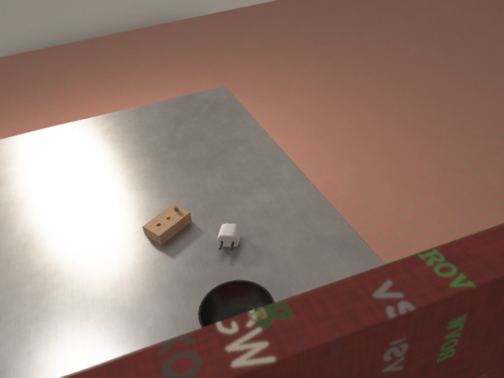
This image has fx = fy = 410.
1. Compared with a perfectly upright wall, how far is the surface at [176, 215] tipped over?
89°.
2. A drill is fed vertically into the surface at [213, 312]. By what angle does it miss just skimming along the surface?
45°.
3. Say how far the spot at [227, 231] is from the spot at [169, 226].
110 millimeters.
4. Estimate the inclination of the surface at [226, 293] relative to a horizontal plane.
54°.
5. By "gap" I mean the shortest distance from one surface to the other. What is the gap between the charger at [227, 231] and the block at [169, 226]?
72 millimeters.
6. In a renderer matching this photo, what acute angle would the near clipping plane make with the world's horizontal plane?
54°.
